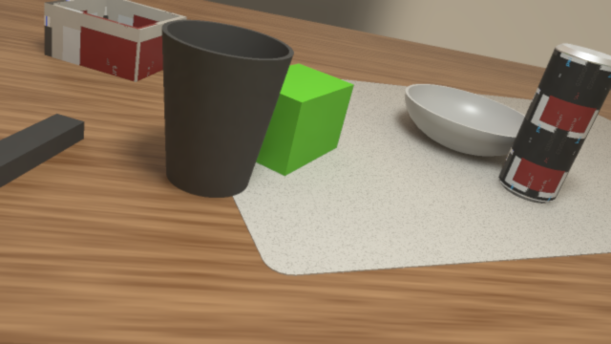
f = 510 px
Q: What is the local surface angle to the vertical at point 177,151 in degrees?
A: 7 degrees
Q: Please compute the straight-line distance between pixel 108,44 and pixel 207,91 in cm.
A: 25.3 cm
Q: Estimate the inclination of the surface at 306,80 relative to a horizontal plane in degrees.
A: 0 degrees
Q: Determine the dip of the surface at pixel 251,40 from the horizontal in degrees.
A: 83 degrees
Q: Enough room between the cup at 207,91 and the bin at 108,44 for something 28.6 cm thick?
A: no
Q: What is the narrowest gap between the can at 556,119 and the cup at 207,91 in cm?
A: 23.1 cm
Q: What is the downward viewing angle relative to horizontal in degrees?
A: 26 degrees
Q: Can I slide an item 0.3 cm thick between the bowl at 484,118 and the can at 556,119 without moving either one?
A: yes
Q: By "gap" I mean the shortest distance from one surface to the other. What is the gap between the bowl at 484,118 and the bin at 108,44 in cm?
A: 25.9 cm
